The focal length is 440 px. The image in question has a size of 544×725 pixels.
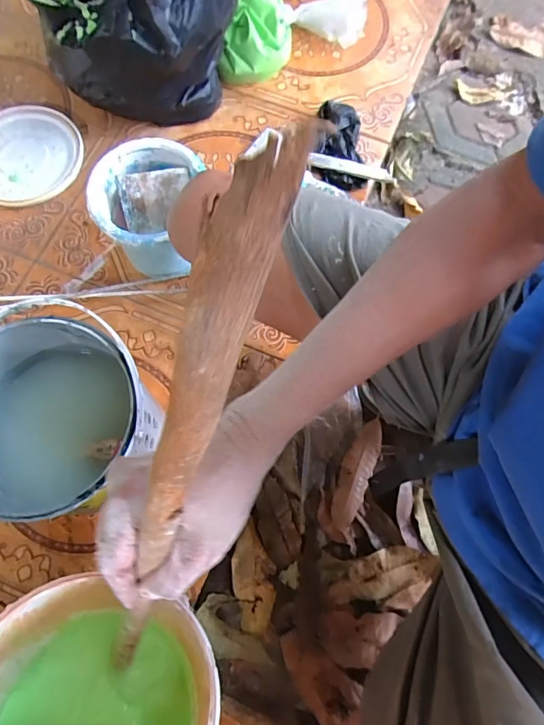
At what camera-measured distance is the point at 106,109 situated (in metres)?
0.688

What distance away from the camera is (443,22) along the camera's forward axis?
2.730 ft

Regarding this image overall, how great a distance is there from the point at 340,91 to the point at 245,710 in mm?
887

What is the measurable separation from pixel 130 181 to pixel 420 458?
1.512 feet

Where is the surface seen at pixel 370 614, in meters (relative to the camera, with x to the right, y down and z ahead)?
(0.114, 0.294, 0.499)

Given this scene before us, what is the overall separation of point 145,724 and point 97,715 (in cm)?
4.6

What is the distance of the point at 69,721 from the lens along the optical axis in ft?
1.276

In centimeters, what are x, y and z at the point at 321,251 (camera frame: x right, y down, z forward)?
(4.1, -9.3, 37.9)

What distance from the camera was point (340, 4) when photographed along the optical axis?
0.765 metres

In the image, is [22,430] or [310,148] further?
[310,148]

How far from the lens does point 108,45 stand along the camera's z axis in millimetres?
571

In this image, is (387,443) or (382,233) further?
(387,443)

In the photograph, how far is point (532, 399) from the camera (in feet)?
0.889

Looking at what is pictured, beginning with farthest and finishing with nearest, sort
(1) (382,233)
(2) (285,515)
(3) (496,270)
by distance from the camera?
(2) (285,515), (1) (382,233), (3) (496,270)

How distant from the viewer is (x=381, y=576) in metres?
0.525

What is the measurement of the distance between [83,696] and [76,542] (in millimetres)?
164

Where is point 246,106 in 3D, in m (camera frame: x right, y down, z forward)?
(-0.042, -0.412, 0.731)

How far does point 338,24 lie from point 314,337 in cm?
74.5

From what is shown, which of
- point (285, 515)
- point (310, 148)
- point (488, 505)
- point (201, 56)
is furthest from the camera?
point (310, 148)

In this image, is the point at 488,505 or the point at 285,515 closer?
the point at 488,505

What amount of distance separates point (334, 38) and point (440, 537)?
81.3cm

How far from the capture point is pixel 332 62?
773 mm

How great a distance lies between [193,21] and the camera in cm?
57.7
